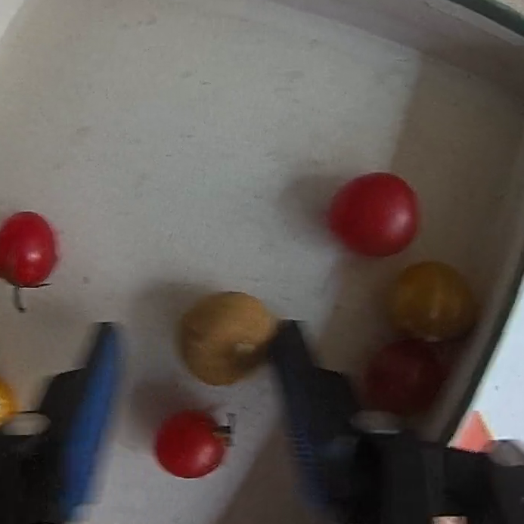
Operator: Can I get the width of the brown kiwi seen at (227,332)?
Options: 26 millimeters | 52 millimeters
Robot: 26 millimeters
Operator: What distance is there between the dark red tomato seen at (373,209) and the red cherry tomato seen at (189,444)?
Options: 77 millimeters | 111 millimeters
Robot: 77 millimeters
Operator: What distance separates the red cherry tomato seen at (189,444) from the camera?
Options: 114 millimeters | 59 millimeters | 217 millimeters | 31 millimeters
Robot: 114 millimeters
